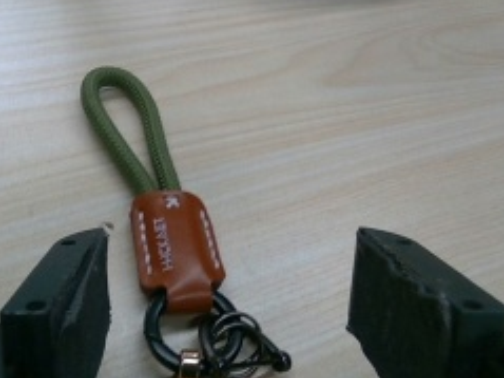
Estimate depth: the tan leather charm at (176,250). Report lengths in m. 0.131
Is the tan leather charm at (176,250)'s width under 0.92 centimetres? Nope
